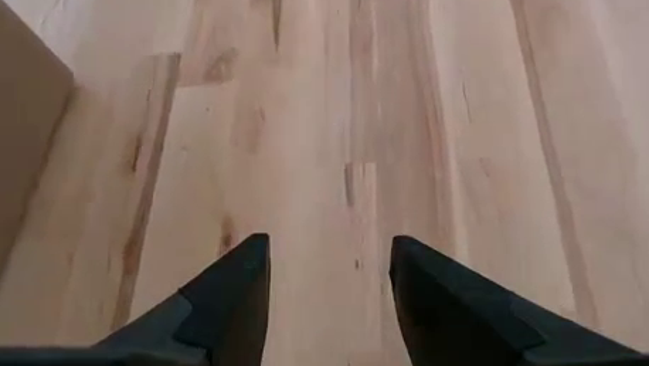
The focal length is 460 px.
1. Does the point at (496, 356) lie beyond 0.2 meters of the camera? True or false?
False
2. Is it more than 0.15 meters from the camera to the point at (549, 250)? True or false?
True
3. Estimate the camera's range to the point at (27, 124). (Unit: m) A rough figure will do. Use a full sentence.
In camera coordinates, the point at (27, 124) has a depth of 0.25 meters.
4. How far is the point at (370, 2) to the point at (496, 356) (m)? A rough figure will do. Use a full sentence.
Taking depth into account, the point at (370, 2) and the point at (496, 356) are 0.29 meters apart.
5. How far away does the point at (43, 85) sit from the point where this was shot (m)? A rough figure will do. Use a full sentence.
The point at (43, 85) appears at a camera distance of 0.27 meters.
6. Tell me the distance from the camera to the point at (578, 37). (Unit: m) A rough figure will do. Use a full sentence.
In camera coordinates, the point at (578, 37) has a depth of 0.28 meters.
7. Please compute the straight-line distance between the point at (27, 124) and the point at (549, 250). (Unit: m) A rough figure will do. Use a full sentence.
The distance from the point at (27, 124) to the point at (549, 250) is 0.29 meters.
8. If you stretched a string from the point at (573, 51) straight to the point at (43, 85), how long would it be (m)? A rough figure will do. Use a full sentence.
Measured in 3D, the distance from the point at (573, 51) to the point at (43, 85) is 0.32 meters.
